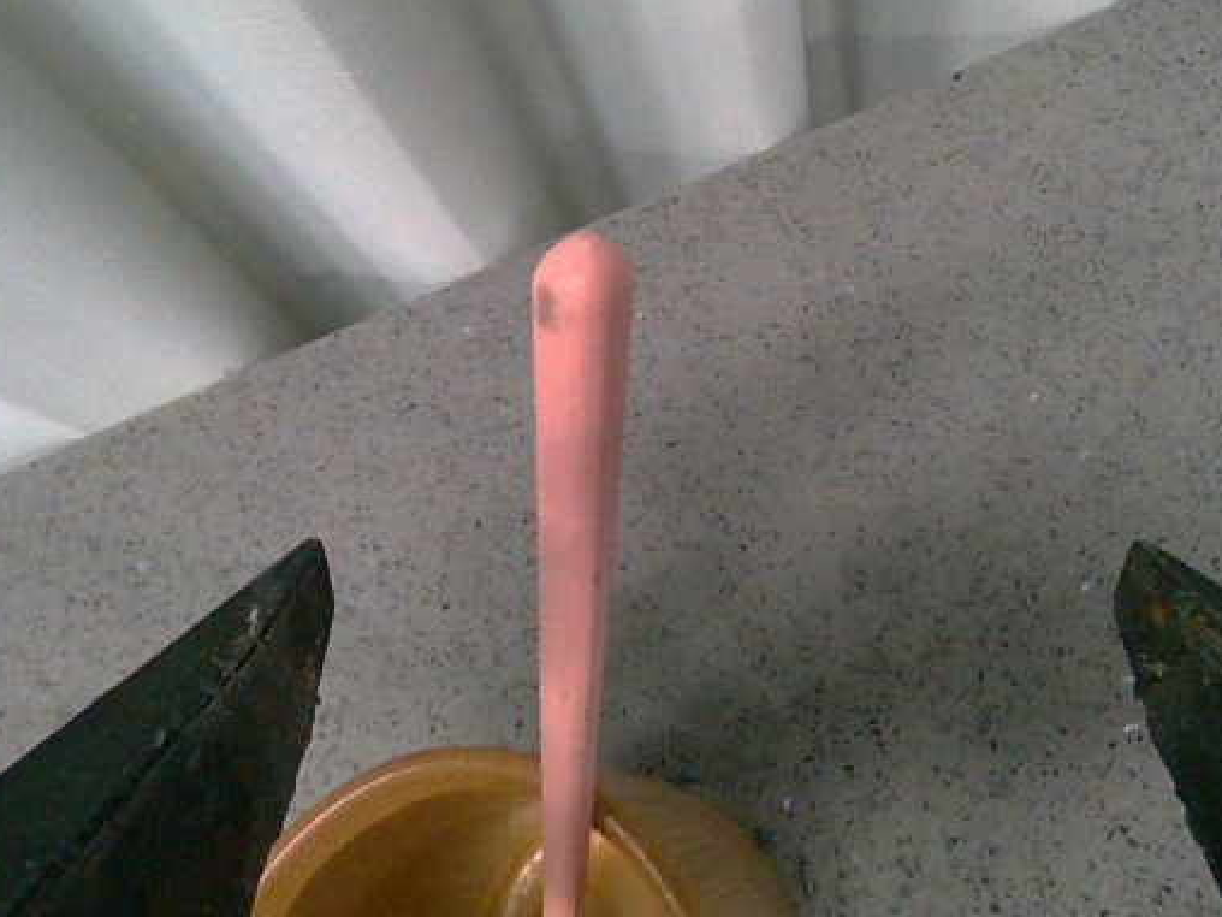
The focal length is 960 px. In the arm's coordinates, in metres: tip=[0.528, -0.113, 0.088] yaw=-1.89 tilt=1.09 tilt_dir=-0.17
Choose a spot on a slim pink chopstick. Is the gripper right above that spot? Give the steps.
Slim pink chopstick: at (583, 280)
Going straight down, the gripper lands at: (839, 781)
Offset right in the image ≈ -0.001 m
Offset up in the image ≈ 0.012 m
Image right, in the arm's axes = (cos(yaw), sin(yaw)) = (cos(-1.89), sin(-1.89)) = (-0.314, -0.949)
Image up, in the arm's axes = (-sin(yaw), cos(yaw)) = (0.949, -0.314)
Move = offset right × image right + offset up × image up = -0.001 × (-0.314, -0.949) + 0.012 × (0.949, -0.314) = (0.012, -0.003) m
New position = tip + move = (0.528, -0.113) + (0.012, -0.003) = (0.540, -0.116) m
Length of the move = √(0.012² + (-0.003)²) = 0.012 m
Lined up (within 0.02 m)? 0.012 < 0.02, so yes
